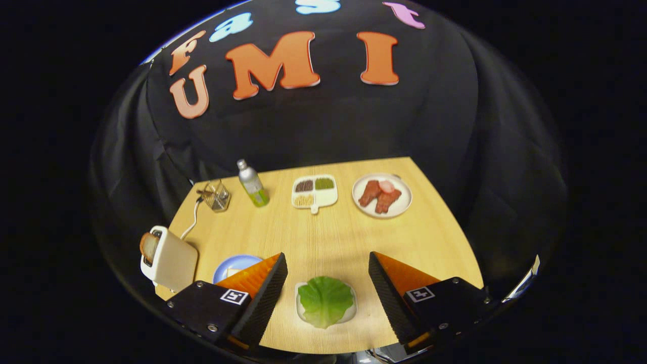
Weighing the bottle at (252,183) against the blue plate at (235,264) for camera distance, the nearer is the blue plate.
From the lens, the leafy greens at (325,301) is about 286 millimetres away.
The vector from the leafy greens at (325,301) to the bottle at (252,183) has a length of 428 millimetres.
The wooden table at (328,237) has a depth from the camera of 437 millimetres.
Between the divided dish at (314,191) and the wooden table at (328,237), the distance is 203 millimetres.
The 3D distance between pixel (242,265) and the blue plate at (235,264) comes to 24 millimetres.
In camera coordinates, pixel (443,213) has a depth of 429 millimetres.
